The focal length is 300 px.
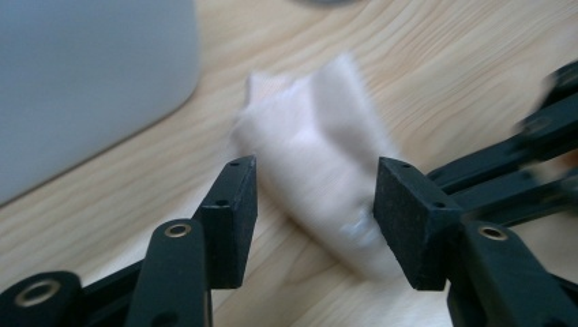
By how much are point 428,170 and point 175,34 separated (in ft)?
0.438

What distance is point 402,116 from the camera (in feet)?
0.559

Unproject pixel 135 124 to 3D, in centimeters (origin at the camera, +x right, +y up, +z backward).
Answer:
(-6.9, 1.8, -13.2)

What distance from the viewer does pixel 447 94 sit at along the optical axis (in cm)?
18.7

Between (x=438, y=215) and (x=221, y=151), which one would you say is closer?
(x=438, y=215)

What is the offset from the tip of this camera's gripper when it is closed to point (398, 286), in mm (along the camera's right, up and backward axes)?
(35, -43, -6)

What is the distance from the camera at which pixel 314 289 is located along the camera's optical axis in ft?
0.376

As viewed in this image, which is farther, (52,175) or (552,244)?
(552,244)

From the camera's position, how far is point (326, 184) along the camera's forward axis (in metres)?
0.093

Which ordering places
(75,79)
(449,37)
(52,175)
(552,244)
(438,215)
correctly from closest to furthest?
1. (438,215)
2. (75,79)
3. (52,175)
4. (552,244)
5. (449,37)

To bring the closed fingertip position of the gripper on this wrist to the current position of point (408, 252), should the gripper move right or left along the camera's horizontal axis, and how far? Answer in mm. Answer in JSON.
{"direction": "right", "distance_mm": 21}

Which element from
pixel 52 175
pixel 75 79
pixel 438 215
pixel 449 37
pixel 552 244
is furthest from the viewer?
pixel 449 37

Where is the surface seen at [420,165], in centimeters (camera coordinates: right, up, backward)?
(6.8, -0.1, -15.3)

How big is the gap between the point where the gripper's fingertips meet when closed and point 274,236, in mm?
29

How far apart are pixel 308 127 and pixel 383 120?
0.089 m

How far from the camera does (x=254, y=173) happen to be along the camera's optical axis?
3.76 inches

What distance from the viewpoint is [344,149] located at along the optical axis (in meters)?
0.095

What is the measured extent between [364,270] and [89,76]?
0.392 feet

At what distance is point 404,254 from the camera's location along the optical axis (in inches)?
3.04

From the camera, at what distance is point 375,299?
0.116m

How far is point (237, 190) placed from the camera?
7.7 centimetres

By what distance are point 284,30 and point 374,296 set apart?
0.546 ft

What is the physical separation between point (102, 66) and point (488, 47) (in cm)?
25.4

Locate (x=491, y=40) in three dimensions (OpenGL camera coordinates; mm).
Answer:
(158, 97, -229)

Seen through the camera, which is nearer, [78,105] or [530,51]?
[78,105]

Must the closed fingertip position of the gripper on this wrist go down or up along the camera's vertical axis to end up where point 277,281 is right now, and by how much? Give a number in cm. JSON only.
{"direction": "down", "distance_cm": 3.8}

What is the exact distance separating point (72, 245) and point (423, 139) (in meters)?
0.170
